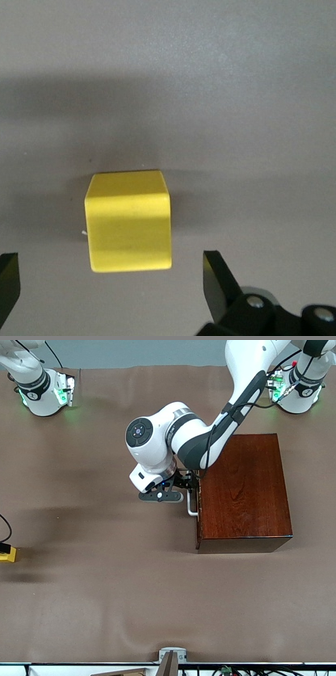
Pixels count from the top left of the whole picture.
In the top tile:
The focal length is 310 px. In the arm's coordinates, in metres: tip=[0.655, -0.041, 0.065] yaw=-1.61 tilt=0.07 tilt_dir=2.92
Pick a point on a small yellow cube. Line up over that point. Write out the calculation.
Small yellow cube: at (128, 220)
Where the gripper would land: (113, 237)
Error right in the image ≈ 0.009 m
Error up in the image ≈ 0.010 m
Image right, in the arm's axes = (cos(yaw), sin(yaw)) = (cos(-1.61), sin(-1.61)) = (-0.039, -0.999)
Image up, in the arm's axes = (-sin(yaw), cos(yaw)) = (0.999, -0.039)
Move = error right · image right + error up · image up = 0.009 · (-0.039, -0.999) + 0.010 · (0.999, -0.039) = (0.010, -0.009) m
New position = tip + move = (0.655, -0.041) + (0.010, -0.009) = (0.665, -0.050) m
Distance to move = √(0.010² + (-0.009)²) = 0.013 m
Lined up before the move (within 0.02 m)? 0.013 < 0.02, so yes
